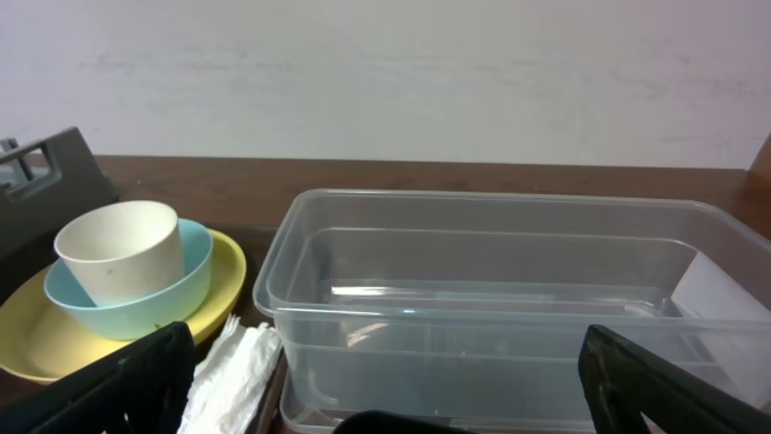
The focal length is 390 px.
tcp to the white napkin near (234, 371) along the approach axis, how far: 11.6cm
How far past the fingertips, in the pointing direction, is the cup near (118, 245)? 21.1cm
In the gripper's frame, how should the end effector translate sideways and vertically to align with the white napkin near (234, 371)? left by 9.7cm; down by 12.7cm
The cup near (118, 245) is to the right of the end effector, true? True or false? false
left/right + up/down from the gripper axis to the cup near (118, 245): left by 22.2cm; down by 8.6cm
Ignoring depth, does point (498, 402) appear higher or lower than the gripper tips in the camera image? lower
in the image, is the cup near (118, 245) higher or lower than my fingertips higher
